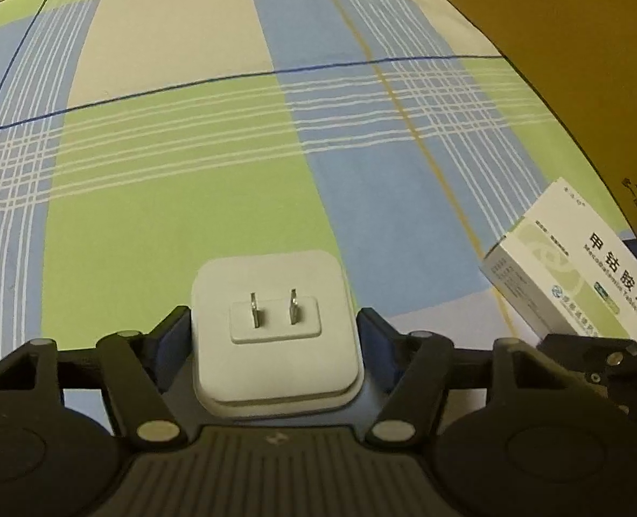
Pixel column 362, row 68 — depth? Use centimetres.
roughly 25.3 cm

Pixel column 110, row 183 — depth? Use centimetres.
roughly 19.4 cm

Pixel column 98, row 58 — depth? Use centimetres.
roughly 24.0 cm

